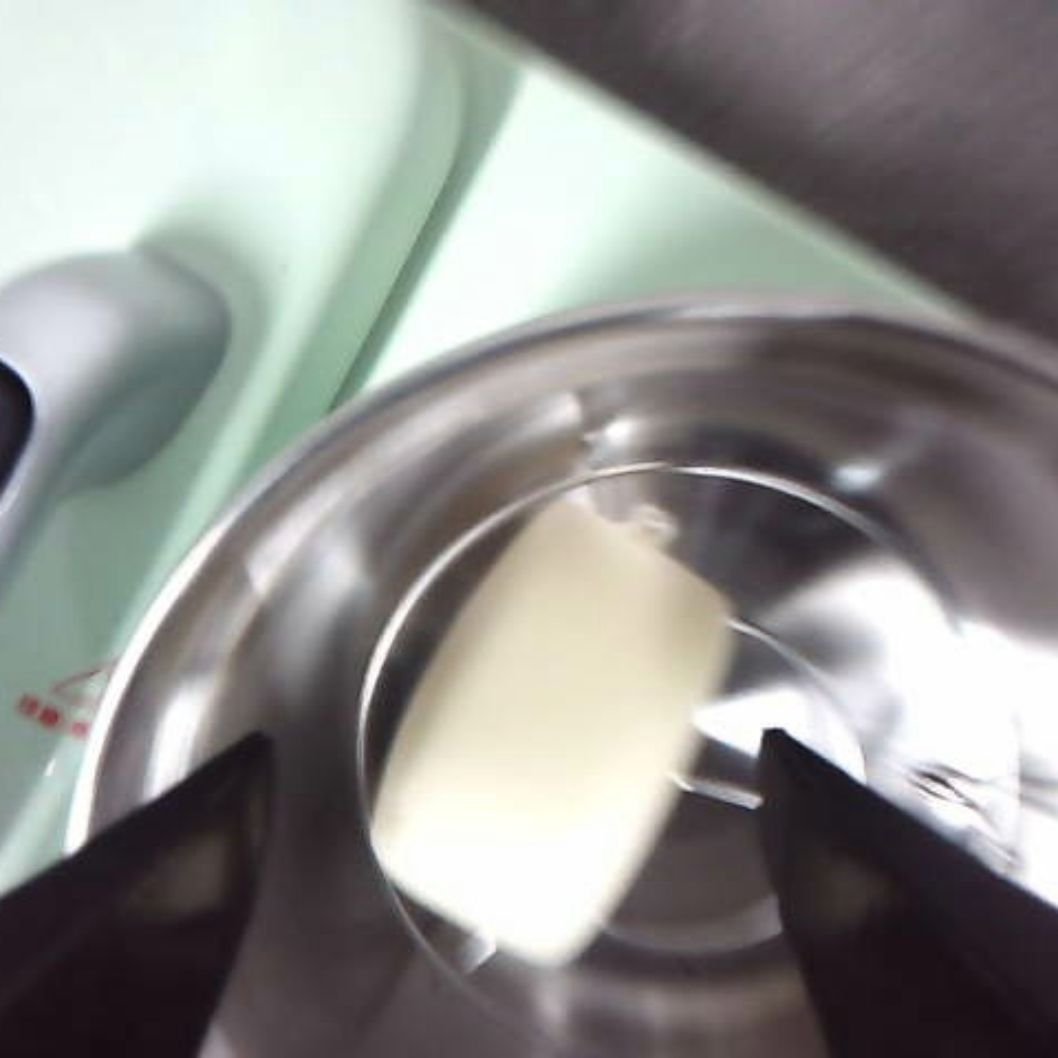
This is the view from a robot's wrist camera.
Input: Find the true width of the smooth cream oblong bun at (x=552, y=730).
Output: ~3.7 cm
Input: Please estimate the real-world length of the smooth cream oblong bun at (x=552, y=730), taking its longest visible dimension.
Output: ~6.1 cm
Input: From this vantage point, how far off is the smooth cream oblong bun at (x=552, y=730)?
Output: ~13.0 cm
